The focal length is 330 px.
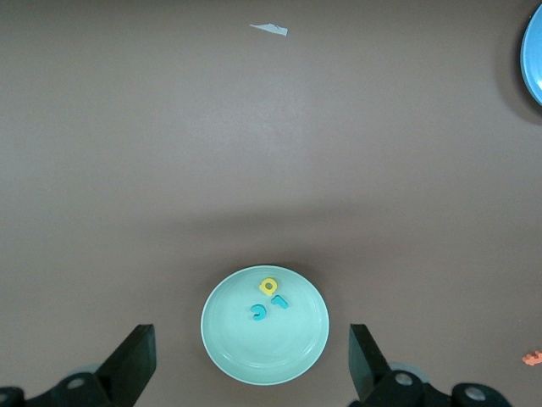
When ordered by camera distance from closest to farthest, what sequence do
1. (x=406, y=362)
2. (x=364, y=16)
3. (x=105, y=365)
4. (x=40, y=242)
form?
(x=105, y=365) < (x=364, y=16) < (x=40, y=242) < (x=406, y=362)

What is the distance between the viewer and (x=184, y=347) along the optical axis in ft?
1.750

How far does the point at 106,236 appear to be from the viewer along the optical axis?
50.5 centimetres

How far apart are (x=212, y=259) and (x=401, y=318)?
1.058ft

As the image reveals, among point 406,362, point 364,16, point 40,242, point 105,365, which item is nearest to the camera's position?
point 105,365

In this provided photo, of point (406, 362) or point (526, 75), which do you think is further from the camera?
point (406, 362)

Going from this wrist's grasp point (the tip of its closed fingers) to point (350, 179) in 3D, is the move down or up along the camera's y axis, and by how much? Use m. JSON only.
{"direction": "up", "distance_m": 0.105}

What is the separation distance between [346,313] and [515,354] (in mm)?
300

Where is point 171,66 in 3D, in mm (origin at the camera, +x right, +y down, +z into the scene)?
(-148, -203, 473)

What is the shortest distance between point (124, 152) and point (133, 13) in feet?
0.644

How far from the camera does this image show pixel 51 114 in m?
0.477

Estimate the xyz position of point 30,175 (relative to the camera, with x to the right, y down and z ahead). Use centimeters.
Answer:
(-36.6, -4.8, 48.9)

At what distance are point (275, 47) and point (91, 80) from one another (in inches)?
10.71

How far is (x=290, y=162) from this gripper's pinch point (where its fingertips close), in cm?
35.8

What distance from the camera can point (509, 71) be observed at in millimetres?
487

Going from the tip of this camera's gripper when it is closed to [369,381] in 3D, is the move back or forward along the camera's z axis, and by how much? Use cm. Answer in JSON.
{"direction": "back", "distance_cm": 4.8}

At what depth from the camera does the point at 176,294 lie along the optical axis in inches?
20.50

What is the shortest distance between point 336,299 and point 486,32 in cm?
46.0

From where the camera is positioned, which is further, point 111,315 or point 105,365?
point 111,315

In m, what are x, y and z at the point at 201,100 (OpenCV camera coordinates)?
(-0.105, -0.156, 0.480)

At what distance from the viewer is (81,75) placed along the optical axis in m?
0.471

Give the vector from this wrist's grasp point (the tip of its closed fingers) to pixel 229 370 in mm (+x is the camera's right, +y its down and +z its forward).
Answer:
(-60, 195, 350)

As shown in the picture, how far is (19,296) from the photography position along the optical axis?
0.514 metres

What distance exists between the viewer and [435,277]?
0.527m

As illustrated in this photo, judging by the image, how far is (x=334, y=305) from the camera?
530mm

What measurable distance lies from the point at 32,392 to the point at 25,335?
0.099m

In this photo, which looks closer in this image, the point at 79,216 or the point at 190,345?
the point at 79,216
